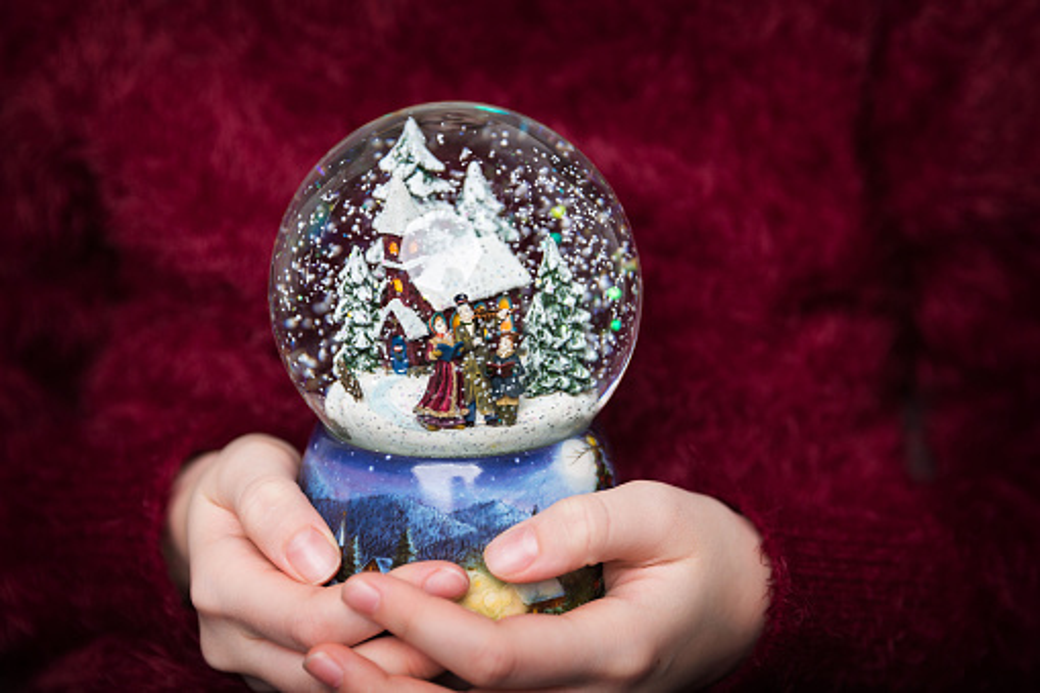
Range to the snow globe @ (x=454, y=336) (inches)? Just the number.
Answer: 13.8
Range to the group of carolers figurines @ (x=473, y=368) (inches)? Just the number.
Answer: 13.8
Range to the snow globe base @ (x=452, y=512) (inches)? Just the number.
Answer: 13.8
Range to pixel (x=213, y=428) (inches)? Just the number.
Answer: 18.3
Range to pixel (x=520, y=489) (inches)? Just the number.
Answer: 14.0
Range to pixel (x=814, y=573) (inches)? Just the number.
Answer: 17.0
